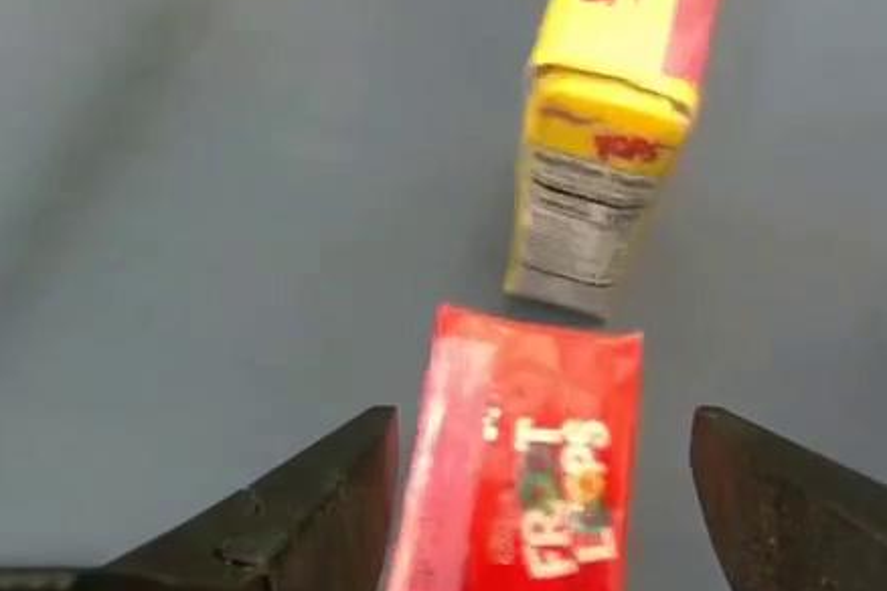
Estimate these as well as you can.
**Question:** What distance separates the red cereal box at x=523, y=496 from the camera (inches)? Say it as you would aloud.
**Answer:** Five inches

